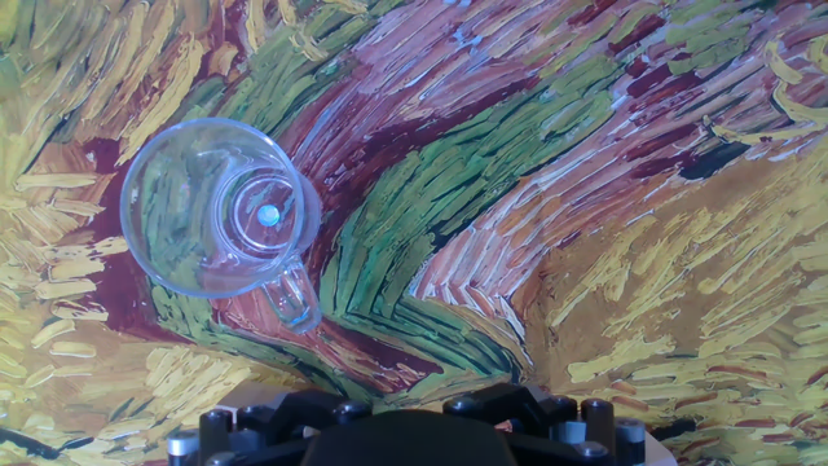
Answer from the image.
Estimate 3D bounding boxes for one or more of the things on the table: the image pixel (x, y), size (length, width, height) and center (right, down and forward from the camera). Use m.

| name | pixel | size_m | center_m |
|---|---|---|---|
| clear glass mug | [211, 207] | [0.155, 0.122, 0.027] | [-0.126, -0.012, 0.403] |

